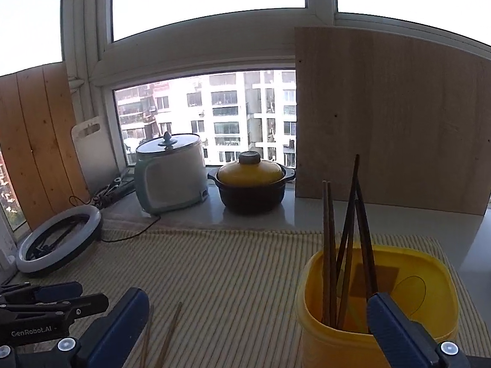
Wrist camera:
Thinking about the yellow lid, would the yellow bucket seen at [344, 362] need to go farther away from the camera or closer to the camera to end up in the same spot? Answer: Farther
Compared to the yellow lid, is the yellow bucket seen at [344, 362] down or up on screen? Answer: Down
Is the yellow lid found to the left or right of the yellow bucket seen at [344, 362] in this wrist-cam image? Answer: Left
